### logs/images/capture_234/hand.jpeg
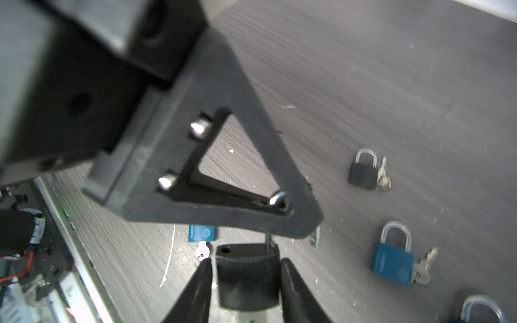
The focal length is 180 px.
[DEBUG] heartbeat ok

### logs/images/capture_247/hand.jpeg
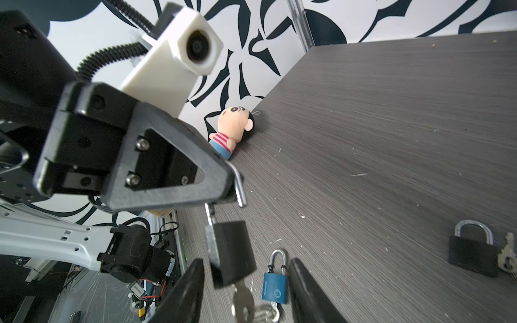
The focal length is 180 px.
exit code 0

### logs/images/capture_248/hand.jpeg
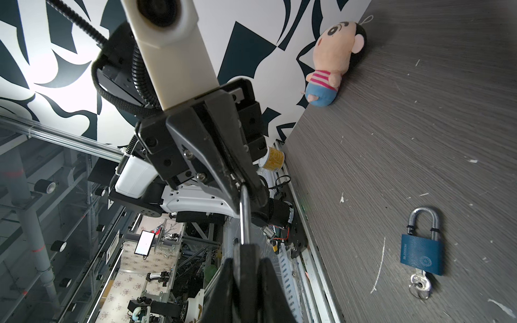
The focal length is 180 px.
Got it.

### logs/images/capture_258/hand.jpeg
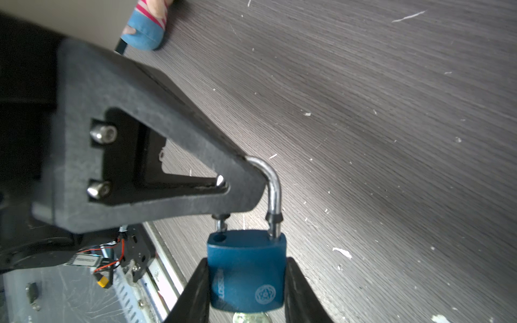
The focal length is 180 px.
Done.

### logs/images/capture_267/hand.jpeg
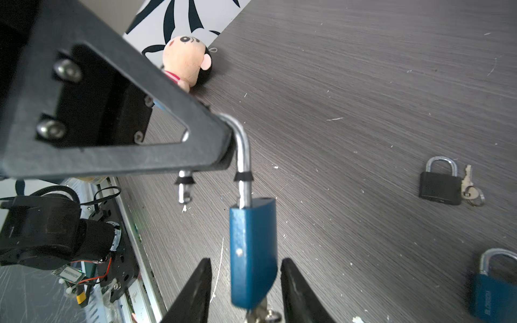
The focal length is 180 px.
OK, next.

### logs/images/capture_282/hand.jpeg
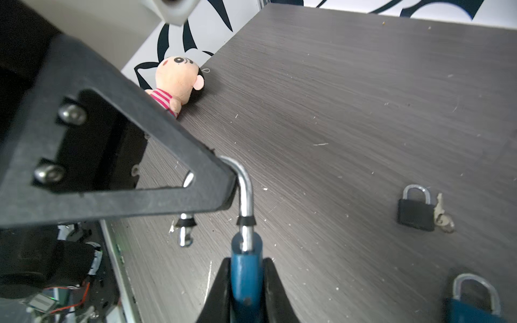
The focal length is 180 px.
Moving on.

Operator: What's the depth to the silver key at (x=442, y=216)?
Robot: ~21.3 centimeters.
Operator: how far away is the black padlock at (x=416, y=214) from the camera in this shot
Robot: ~21.4 centimeters.
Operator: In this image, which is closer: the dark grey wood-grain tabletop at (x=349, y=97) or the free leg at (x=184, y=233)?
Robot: The free leg.
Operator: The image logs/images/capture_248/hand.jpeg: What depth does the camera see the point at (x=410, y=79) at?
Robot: ~30.0 centimeters.
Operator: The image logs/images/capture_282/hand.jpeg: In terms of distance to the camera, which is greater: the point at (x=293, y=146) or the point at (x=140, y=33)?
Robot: The point at (x=293, y=146).
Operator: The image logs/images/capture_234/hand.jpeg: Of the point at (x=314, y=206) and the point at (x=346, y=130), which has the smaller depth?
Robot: The point at (x=314, y=206).
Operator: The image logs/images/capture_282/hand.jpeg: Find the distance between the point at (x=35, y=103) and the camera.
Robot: ~6.1 centimeters.
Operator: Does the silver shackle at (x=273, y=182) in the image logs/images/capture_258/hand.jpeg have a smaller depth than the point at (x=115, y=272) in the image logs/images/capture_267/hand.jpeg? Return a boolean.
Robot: True
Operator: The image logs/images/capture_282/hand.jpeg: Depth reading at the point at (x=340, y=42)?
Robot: ~40.5 centimeters.
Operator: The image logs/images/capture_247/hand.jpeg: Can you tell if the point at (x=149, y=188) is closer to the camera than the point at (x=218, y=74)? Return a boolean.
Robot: True
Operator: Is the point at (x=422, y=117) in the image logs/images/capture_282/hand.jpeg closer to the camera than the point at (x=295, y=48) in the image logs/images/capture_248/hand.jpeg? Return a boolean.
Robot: True
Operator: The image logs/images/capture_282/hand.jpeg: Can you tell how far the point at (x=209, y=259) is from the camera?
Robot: ~27.6 centimeters.
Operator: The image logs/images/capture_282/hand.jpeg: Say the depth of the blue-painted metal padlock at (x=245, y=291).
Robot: ~6.8 centimeters.
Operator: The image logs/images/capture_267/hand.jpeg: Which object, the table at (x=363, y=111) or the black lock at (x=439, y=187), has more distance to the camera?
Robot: The table.
